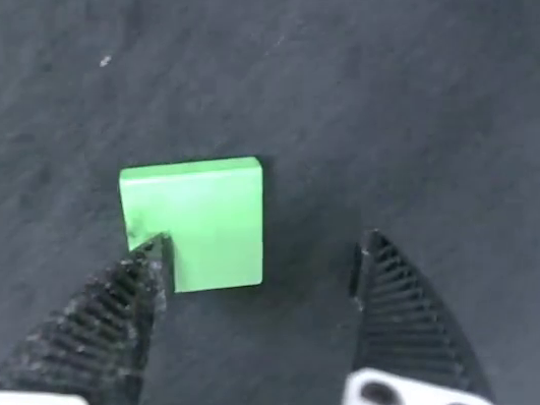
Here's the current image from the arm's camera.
Operator: Give your best guess for how wide the green square is. (Unit: millimeters) A rough figure will do. Number only.
Robot: 35
Operator: depth of the green square
(Unit: millimeters) A rough figure will do. Number only.
Robot: 117
